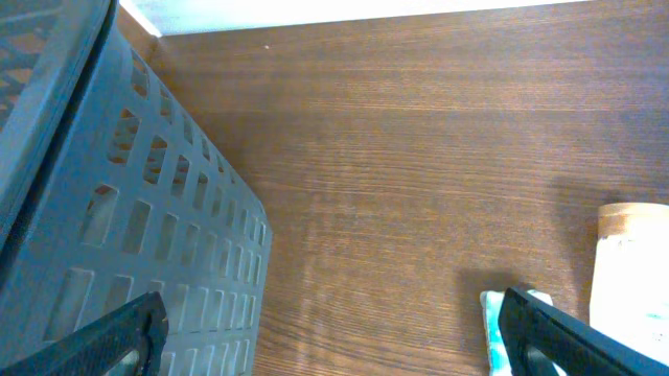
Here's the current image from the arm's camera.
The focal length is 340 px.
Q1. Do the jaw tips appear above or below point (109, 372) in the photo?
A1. The jaw tips appear above point (109, 372) in the photo.

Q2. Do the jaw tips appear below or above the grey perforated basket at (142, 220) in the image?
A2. The jaw tips appear below the grey perforated basket at (142, 220) in the image.

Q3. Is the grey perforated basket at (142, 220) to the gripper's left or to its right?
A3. Left, that's it.

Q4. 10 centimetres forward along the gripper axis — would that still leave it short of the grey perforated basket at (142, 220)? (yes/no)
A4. No.

